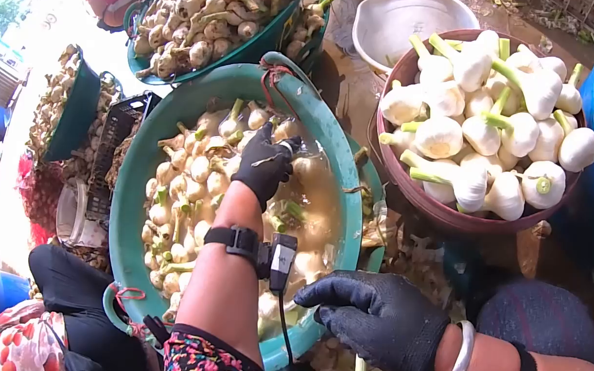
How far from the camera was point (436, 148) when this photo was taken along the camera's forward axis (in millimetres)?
326

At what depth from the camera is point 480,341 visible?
16.5 cm

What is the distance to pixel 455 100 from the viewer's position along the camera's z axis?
0.31 m

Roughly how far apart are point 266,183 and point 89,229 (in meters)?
0.90

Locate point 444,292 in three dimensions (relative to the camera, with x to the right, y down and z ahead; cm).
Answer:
(30.6, 23.7, 55.7)

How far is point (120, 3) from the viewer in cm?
108.2

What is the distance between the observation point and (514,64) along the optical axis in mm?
283

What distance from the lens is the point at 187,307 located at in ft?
0.85

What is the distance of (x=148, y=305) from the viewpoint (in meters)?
0.51

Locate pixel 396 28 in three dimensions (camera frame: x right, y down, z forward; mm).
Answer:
(242, -410, 668)

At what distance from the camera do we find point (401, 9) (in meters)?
0.63

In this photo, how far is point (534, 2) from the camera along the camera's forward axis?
69.7cm

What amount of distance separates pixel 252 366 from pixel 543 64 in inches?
19.15

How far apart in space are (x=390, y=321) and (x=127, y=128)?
1.34m

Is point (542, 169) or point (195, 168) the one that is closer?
point (542, 169)

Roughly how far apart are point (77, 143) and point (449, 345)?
1.31 metres

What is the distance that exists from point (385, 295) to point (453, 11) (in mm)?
667

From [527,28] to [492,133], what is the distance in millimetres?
822

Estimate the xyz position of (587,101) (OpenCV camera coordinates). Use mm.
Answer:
(479, -142, 308)
